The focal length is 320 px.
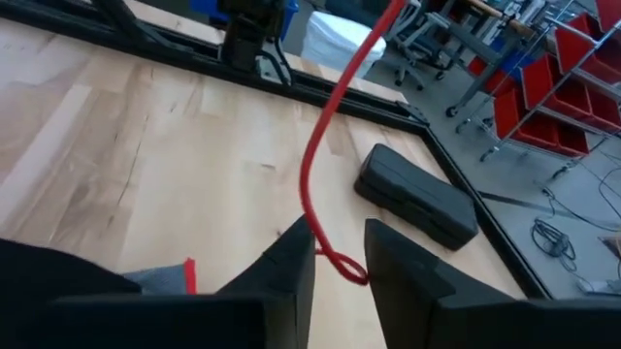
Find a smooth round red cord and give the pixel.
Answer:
[306,172]

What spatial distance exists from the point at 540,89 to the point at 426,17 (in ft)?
4.217

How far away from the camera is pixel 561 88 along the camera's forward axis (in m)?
2.505

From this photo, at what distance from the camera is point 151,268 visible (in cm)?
23.1

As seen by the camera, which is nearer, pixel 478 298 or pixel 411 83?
pixel 478 298

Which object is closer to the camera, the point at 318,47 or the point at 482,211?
the point at 482,211

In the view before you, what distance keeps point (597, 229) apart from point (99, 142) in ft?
11.901

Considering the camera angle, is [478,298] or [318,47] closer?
[478,298]

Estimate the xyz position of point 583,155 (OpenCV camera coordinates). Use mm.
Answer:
(2606, -197, 2981)

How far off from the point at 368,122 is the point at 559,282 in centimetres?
203.9

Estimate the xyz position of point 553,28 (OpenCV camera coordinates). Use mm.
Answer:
(1879, -1149, 2417)

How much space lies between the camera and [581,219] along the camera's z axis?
8.952ft

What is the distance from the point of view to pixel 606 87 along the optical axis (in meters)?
2.478

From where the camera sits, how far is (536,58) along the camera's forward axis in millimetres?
2603

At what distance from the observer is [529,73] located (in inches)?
100.90

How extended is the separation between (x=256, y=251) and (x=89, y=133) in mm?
195

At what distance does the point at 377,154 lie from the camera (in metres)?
0.412

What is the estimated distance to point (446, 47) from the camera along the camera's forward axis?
346.7cm
